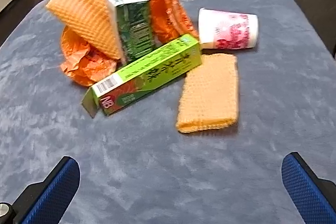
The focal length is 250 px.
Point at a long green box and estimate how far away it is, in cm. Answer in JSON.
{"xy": [144, 76], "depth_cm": 30.3}
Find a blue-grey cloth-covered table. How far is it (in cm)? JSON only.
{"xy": [161, 184], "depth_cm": 24.0}
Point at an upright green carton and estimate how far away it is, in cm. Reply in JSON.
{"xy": [133, 22], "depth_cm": 28.7}
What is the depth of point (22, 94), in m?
0.359
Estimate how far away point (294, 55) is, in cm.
36.0
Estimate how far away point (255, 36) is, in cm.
35.1
